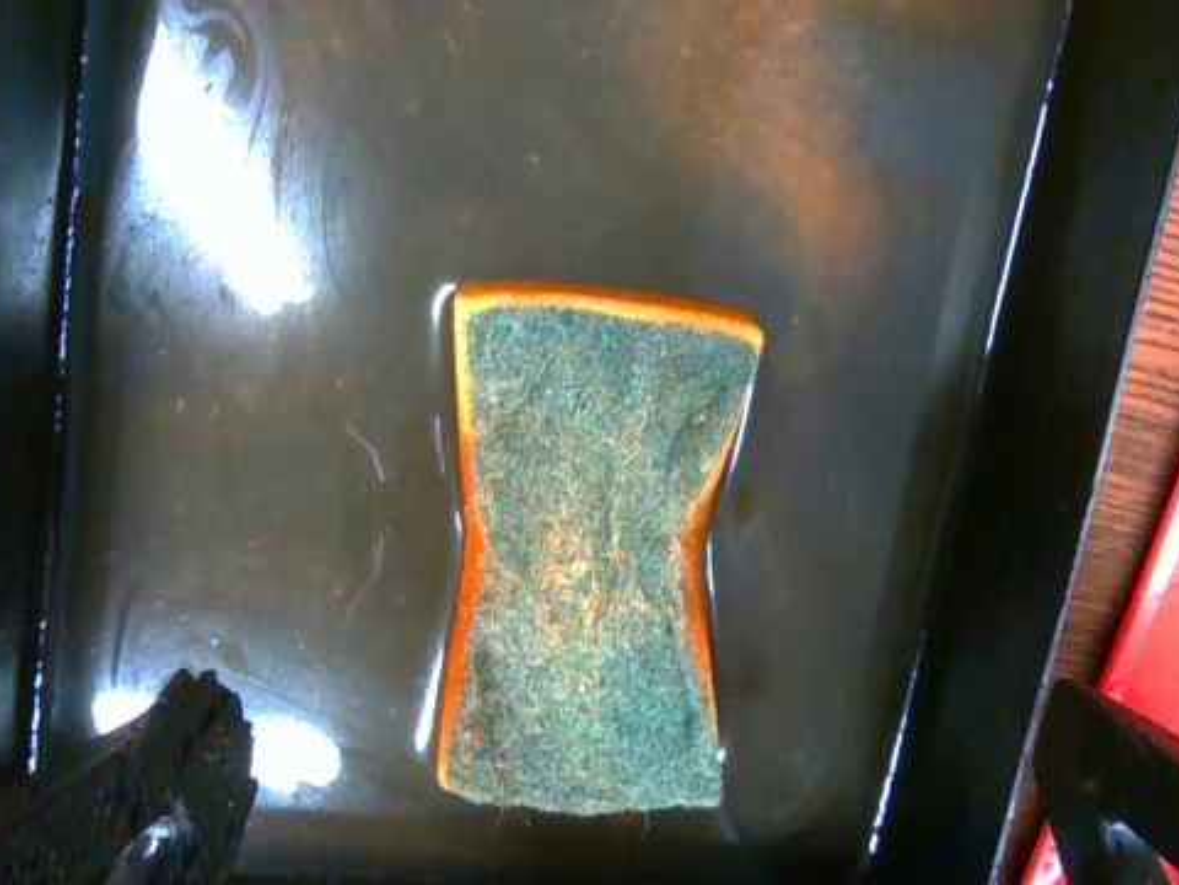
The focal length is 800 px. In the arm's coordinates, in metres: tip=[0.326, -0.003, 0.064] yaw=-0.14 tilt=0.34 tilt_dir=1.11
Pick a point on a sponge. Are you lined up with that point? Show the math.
Sponge: at (590, 546)
Spot straight below the gripper: (612, 606)
Gap right in the image ~ -0.004 m
Gap up in the image ~ 0.012 m
Image right, in the arm's axes = (cos(yaw), sin(yaw)) = (cos(-0.14), sin(-0.14)) = (0.990, -0.140)
Image up, in the arm's axes = (-sin(yaw), cos(yaw)) = (0.140, 0.990)
Move = gap right * image right + gap up * image up = -0.004 * (0.990, -0.140) + 0.012 * (0.140, 0.990) = (-0.002, 0.012) m
New position = tip + move = (0.326, -0.003) + (-0.002, 0.012) = (0.324, 0.009) m
Distance to move = sqrt((-0.002)**2 + 0.012**2) = 0.012 m
Lined up (within 0.02 m)? 0.012 < 0.02, so yes
